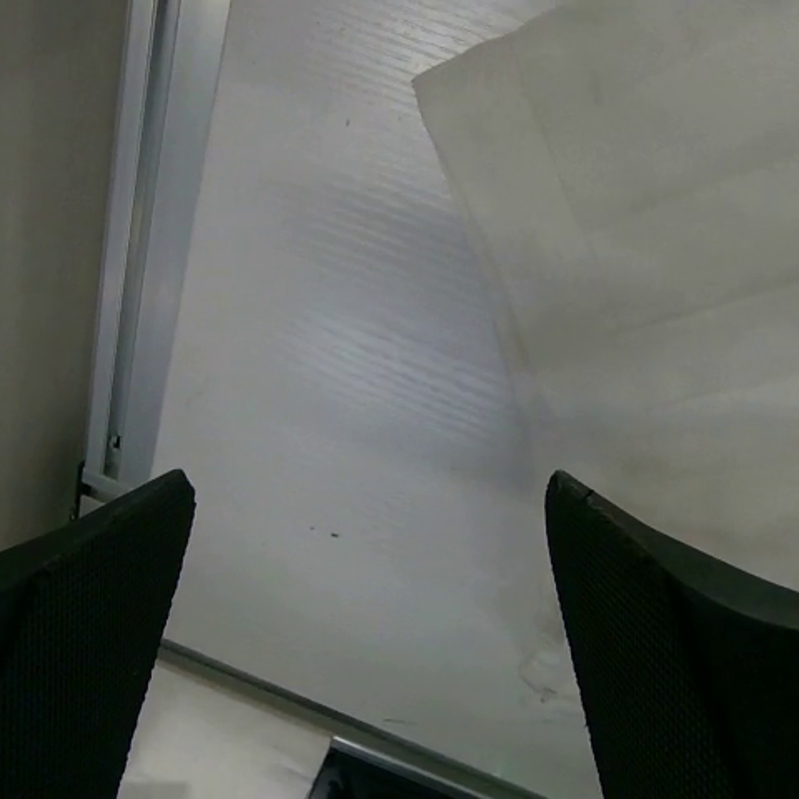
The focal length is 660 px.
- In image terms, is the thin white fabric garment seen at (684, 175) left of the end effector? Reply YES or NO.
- NO
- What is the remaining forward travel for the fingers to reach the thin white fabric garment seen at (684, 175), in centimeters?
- 10.9 cm from the fingertips.
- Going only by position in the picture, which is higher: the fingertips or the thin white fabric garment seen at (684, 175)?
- In the picture, the thin white fabric garment seen at (684, 175) appears higher than the fingertips.
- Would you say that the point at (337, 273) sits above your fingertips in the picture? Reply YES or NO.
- YES.
